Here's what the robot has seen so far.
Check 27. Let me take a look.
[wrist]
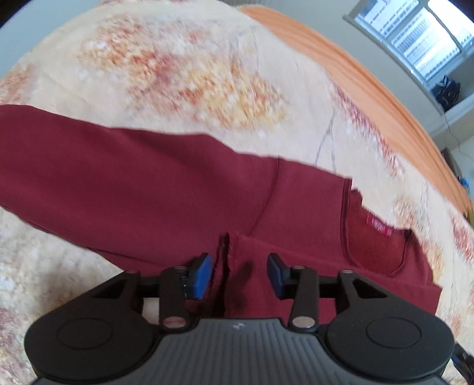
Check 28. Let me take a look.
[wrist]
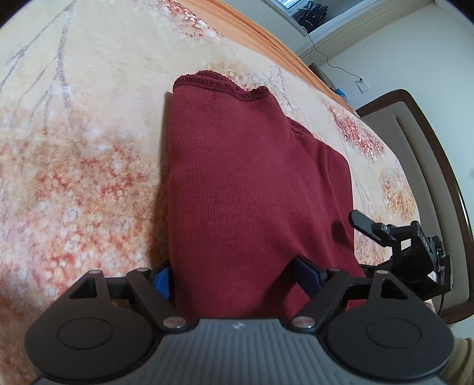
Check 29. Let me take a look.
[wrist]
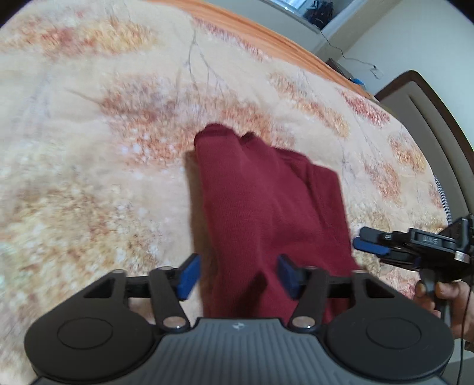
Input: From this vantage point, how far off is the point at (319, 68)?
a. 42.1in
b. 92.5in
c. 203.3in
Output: a. 42.1in
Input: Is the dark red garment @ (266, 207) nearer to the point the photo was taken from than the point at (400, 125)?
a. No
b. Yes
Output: b. Yes
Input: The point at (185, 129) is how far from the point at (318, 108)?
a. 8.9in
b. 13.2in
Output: b. 13.2in
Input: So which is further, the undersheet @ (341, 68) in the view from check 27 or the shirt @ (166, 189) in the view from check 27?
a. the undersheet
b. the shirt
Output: a. the undersheet
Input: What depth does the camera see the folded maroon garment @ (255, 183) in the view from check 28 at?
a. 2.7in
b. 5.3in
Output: b. 5.3in
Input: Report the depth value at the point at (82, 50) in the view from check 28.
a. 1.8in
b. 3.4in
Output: b. 3.4in
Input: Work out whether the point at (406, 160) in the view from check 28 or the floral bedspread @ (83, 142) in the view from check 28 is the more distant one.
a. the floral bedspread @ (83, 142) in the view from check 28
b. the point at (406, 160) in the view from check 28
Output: b. the point at (406, 160) in the view from check 28
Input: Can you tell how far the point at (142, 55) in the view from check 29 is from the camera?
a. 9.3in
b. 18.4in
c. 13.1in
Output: a. 9.3in
